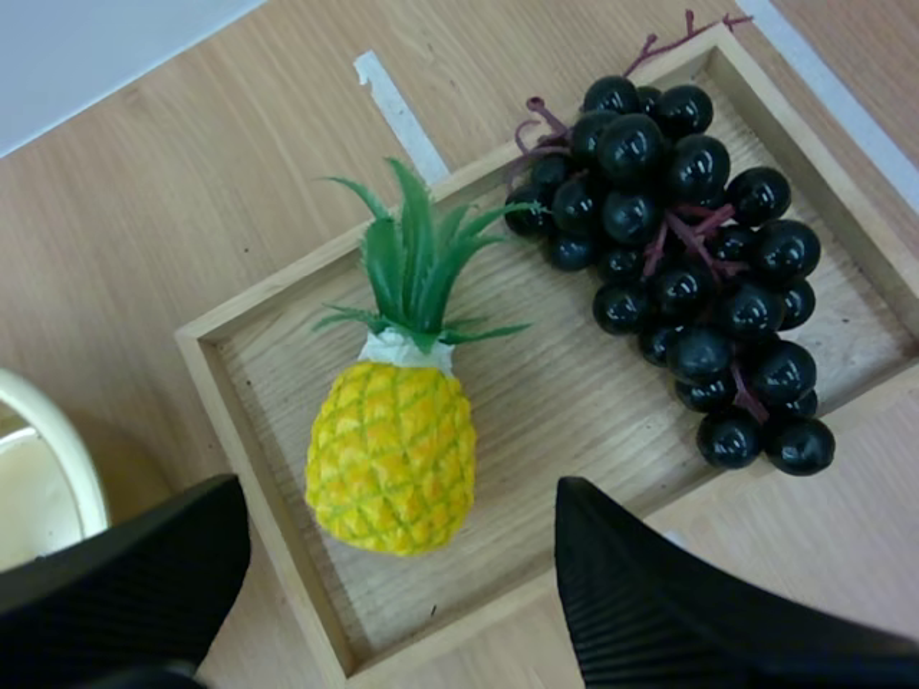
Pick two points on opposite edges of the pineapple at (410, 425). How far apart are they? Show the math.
Real span ≈ 10.9 cm
Edge pixels: (396, 554), (433, 217)
Span in pixels = √((433 - 396)² + (554 - 217)²) = 339 px
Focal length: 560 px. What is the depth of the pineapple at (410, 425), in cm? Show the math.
Distance from the camera = focal length × real span / span in pixels = 560 × 10.9 / 339 = 18.0 cm
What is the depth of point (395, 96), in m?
0.268
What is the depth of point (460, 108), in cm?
26.3
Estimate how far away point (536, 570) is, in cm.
20.8
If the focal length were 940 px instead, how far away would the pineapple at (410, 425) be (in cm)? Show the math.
Distance from the camera = focal length × real span / span in pixels = 940 × 10.9 / 339 = 30.2 cm
